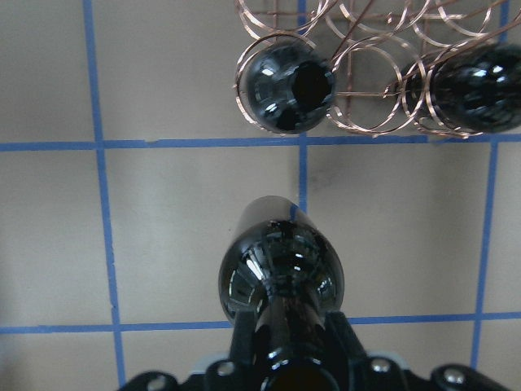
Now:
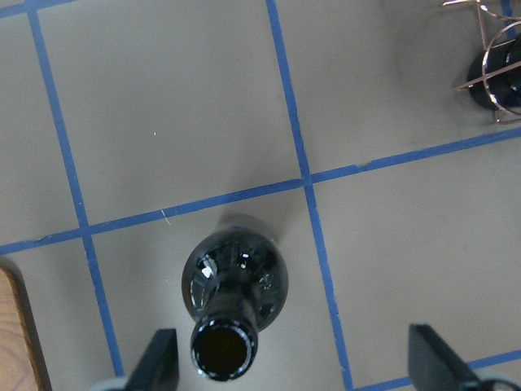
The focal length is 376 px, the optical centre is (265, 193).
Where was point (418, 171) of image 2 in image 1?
[198, 157]
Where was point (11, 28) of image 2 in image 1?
out of view
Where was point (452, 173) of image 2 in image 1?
[227, 165]
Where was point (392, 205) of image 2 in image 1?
[171, 181]
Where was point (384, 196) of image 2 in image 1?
[165, 172]
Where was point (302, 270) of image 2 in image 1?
[86, 220]
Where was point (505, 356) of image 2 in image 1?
hidden
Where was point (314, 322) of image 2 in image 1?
[91, 264]
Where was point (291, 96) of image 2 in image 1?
[94, 67]
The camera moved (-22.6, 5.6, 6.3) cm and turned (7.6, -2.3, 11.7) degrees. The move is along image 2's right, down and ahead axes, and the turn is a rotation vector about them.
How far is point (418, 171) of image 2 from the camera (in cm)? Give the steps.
Same point in image 1: (198, 157)
Lens distortion: small
Corrected for the turn = (198, 157) rotated by (-7.6, 2.3, -11.7) degrees = (213, 219)
Parallax in x = 213 - 418 = -205 px
Pixels from centre = 213 - 265 = -52 px
Depth = (focal length * move right - pixels from centre * move ahead) / parallax = (376 * (-22.6) - (-52) * 6.3) / (-205) = (-8497.6 - (-327.6)) / (-205) = -8170 / (-205) = 39.9 cm
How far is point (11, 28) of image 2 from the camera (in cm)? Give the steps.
Same point in image 1: out of view, so can't triangulate
Depth: about 38.5 cm
